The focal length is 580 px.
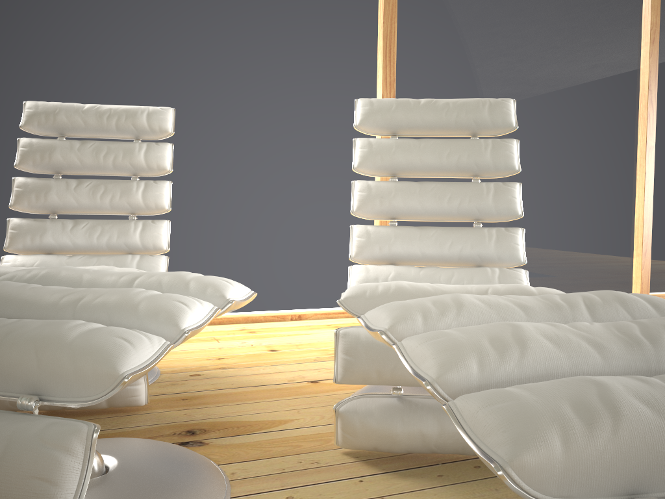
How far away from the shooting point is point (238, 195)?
9.26ft

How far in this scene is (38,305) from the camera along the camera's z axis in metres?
0.99

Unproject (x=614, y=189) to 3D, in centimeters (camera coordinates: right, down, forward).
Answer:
(179, -27, 366)

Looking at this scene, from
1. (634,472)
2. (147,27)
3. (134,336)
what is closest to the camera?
(634,472)

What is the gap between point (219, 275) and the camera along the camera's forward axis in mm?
2810

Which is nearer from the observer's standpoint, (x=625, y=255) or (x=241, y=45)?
(x=241, y=45)

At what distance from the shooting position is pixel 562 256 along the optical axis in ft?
11.6

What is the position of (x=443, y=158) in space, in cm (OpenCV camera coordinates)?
(37, -25, 193)

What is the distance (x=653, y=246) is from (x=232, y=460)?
3458 millimetres

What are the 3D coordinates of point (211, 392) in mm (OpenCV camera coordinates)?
(-373, 492, 1773)

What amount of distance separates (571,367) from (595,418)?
0.17 meters

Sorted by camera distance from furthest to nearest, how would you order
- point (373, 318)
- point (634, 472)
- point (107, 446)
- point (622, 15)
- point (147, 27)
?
point (622, 15) → point (147, 27) → point (107, 446) → point (373, 318) → point (634, 472)

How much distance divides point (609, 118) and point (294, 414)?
300 cm

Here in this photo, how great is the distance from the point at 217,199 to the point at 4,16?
1179 mm

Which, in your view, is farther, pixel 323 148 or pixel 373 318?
pixel 323 148

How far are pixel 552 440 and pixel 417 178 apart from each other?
2.71 meters

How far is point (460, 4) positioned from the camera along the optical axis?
10.5ft

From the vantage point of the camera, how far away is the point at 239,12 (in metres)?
2.79

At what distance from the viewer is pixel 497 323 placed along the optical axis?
2.46 feet

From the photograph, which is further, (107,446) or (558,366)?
(107,446)

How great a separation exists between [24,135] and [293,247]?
132cm

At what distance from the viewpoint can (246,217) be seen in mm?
2844

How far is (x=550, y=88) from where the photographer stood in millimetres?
3453
